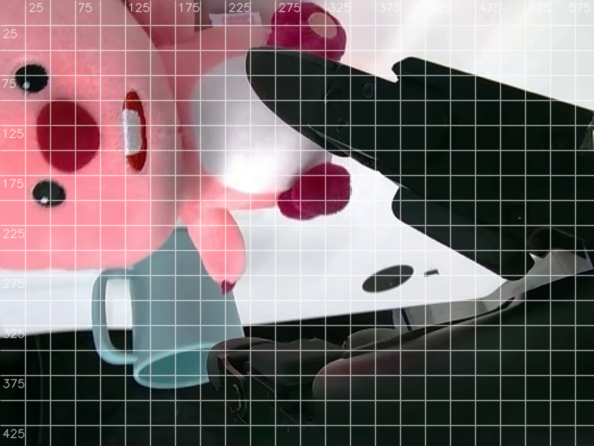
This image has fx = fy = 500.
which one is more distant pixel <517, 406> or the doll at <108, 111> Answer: The doll at <108, 111>.
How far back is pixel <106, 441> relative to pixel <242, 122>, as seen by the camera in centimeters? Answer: 55.7cm.
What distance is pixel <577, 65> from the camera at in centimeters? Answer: 31.8cm.
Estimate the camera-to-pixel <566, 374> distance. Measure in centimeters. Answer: 6.0cm.
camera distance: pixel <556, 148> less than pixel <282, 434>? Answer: Yes.
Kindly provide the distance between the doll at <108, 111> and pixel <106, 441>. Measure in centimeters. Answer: 72.1cm.
